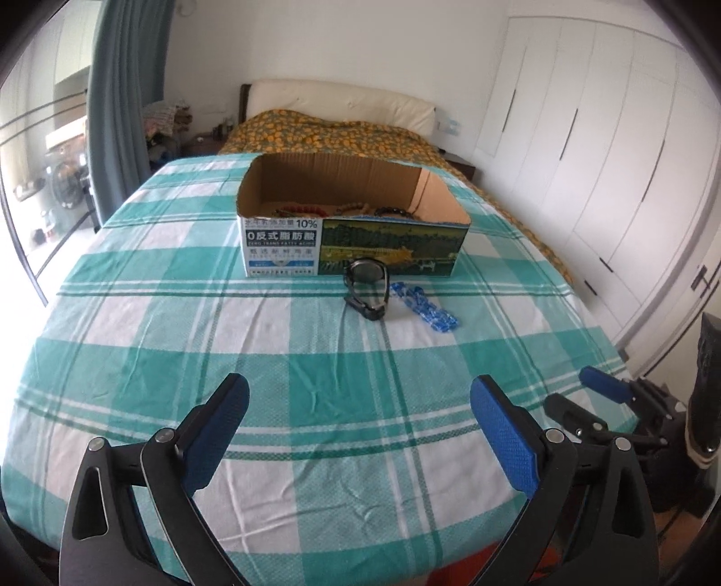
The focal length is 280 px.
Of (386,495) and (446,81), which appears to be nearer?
(386,495)

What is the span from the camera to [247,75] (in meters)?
1.649

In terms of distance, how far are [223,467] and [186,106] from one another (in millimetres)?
2703

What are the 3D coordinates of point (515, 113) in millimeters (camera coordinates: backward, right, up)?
(-1854, 1469, 1724)

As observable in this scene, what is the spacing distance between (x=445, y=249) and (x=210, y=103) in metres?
2.579

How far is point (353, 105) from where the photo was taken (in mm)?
1922

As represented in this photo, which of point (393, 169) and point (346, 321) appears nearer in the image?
point (346, 321)

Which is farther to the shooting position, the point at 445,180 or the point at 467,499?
the point at 445,180

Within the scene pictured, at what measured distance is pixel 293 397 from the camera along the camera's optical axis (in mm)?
215

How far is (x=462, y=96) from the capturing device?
2095 mm

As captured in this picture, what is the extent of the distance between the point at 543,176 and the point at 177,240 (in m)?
2.450

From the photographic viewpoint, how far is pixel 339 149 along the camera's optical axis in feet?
5.796

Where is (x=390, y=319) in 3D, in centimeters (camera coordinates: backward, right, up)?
(-29.9, 3.5, -2.3)

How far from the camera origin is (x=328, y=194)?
45.4cm

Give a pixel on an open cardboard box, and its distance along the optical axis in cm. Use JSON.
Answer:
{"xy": [352, 245], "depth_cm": 30.8}

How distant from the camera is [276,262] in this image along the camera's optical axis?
304 mm

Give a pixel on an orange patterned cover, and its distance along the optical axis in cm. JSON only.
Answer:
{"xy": [333, 131], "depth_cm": 187.1}

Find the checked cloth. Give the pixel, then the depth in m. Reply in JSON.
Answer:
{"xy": [134, 342], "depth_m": 0.213}

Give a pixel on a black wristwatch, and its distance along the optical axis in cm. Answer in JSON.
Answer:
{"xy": [367, 288], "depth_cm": 32.9}

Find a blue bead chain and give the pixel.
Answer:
(426, 307)

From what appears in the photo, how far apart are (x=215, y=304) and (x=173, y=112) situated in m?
2.326

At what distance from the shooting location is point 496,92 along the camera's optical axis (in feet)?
6.569
